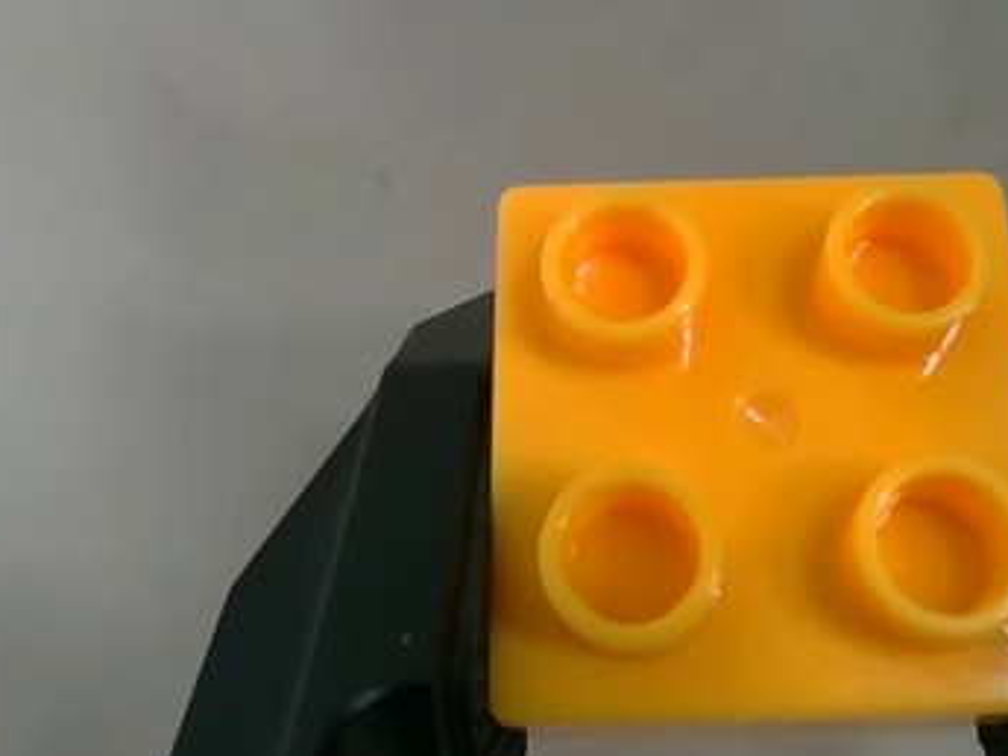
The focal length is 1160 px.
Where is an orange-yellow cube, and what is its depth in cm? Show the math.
Position in the image: (772, 461)
Edges: (774, 180), (789, 716)
Apparent size = √((789 - 774)² + (716 - 180)²) = 536 px
True size ≈ 3.5 cm
Distance from the camera = focal length · true size / apparent size = 1160 · 3.5 / 536 = 7.6 cm
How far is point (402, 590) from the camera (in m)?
0.06
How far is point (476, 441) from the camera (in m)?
0.07
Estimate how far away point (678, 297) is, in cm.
7.3
